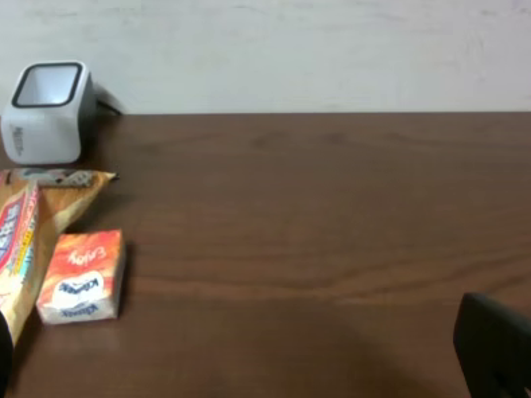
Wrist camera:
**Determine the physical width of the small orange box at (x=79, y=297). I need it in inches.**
2.1 inches

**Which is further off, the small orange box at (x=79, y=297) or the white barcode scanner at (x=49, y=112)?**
the white barcode scanner

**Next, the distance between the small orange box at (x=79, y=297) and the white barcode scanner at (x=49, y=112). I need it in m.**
0.261 meters

